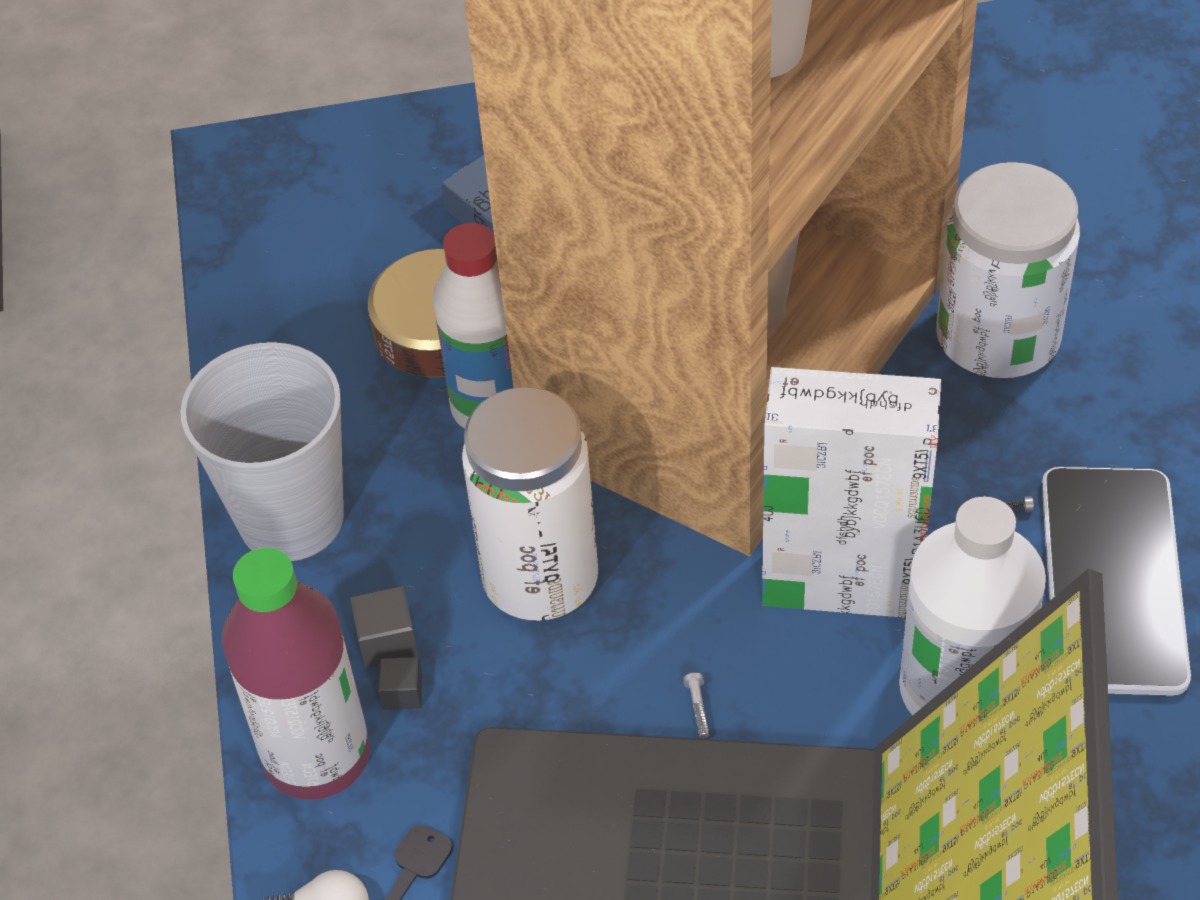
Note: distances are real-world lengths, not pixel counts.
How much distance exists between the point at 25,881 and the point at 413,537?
38.04 inches

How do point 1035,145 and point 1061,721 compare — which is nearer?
point 1061,721

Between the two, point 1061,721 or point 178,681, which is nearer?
point 1061,721

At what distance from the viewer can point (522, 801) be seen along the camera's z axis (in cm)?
122.3

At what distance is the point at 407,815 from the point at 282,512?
0.625 ft

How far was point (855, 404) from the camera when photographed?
1177 mm

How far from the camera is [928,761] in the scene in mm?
1167

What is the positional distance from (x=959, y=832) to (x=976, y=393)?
365mm

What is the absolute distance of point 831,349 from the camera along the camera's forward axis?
1400mm

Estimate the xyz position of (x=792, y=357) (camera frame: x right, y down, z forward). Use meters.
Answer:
(0.119, -0.057, 1.398)

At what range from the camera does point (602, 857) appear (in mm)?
1200

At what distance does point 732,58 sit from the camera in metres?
1.026

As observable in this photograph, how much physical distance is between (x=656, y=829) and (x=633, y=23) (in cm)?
43.3

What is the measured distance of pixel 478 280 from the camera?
51.18 inches

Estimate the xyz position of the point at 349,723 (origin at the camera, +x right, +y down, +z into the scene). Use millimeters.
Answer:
(-135, 147, 1212)

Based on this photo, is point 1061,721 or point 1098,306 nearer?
point 1061,721

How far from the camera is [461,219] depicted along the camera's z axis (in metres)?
1.502
